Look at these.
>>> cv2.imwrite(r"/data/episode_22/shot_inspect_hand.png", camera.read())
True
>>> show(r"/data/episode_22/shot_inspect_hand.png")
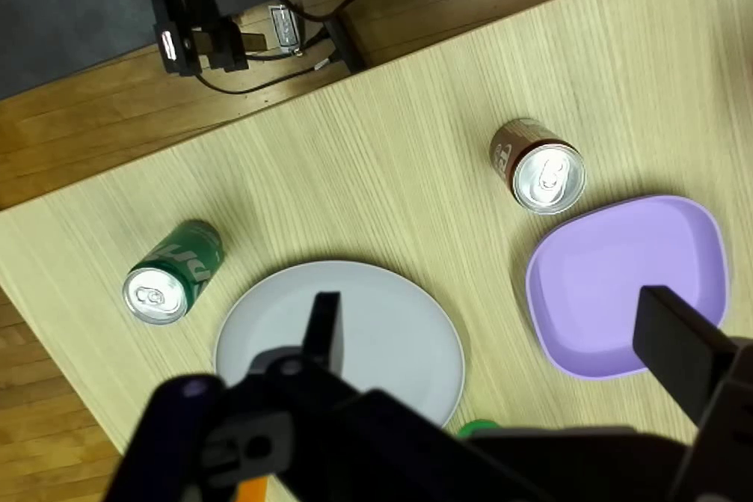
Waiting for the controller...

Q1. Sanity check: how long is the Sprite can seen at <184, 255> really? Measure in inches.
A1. 4.4

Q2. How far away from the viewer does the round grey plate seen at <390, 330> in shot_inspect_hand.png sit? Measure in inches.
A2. 22.7

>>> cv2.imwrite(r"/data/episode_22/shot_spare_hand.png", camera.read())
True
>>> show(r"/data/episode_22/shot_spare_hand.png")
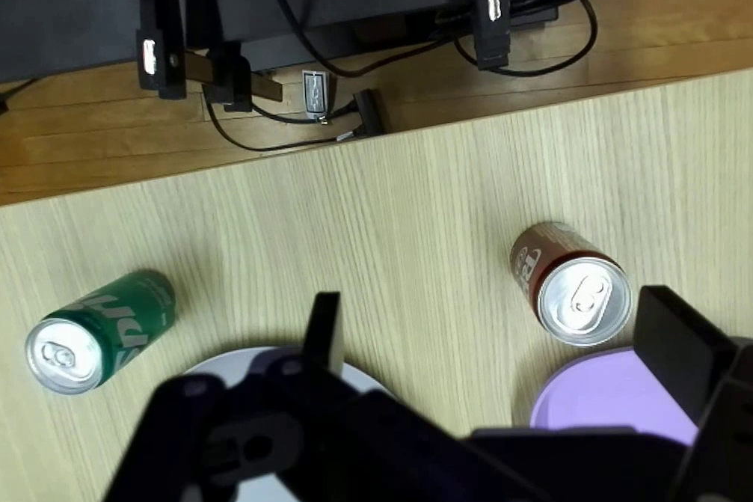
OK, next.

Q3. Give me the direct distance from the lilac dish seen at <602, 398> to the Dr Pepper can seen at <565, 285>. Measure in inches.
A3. 6.6

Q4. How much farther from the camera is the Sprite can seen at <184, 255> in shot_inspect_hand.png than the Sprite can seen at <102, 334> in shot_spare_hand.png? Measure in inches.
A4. 4.7

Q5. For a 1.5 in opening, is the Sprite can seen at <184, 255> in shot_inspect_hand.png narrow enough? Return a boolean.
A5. false

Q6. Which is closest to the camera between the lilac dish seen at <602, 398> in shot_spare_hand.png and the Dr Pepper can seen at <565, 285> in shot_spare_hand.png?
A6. Dr Pepper can

